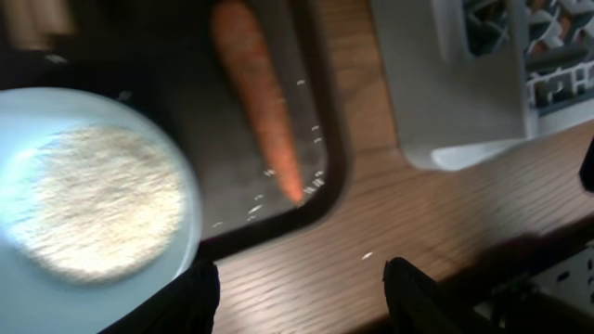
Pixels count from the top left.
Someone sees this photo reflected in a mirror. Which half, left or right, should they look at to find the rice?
Right.
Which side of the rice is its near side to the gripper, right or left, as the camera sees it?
Right.
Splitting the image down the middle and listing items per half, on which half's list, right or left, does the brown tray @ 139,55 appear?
Left.
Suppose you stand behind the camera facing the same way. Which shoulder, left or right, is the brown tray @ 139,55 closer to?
Left.
